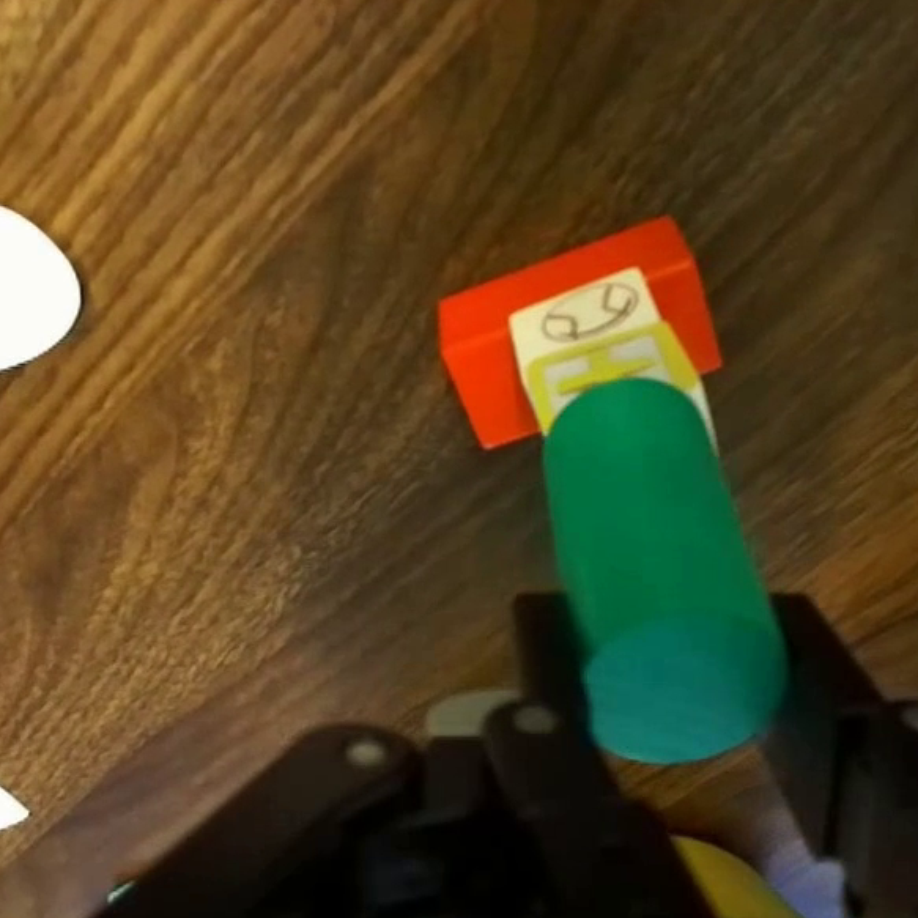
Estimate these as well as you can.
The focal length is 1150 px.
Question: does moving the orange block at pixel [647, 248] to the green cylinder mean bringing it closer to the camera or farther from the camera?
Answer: Closer.

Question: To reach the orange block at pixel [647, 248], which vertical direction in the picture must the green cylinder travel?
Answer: Up.

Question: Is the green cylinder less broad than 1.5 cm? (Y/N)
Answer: N.

